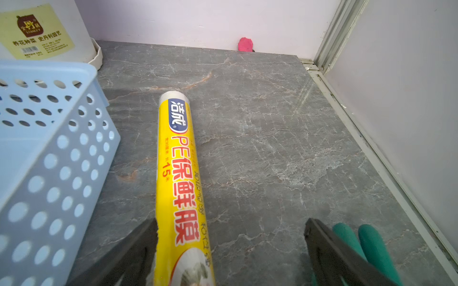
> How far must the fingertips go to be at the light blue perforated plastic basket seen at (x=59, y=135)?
12.8 cm, roughly.
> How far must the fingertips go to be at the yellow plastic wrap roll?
3.8 cm, roughly.
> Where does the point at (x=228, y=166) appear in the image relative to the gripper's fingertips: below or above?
In the image, the point at (x=228, y=166) is above the gripper's fingertips.
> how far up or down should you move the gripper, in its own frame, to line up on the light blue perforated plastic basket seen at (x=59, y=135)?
The gripper should go 4.1 cm up.
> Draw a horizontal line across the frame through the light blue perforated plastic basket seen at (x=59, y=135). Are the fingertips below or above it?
The fingertips appear below the light blue perforated plastic basket seen at (x=59, y=135) in the frame.
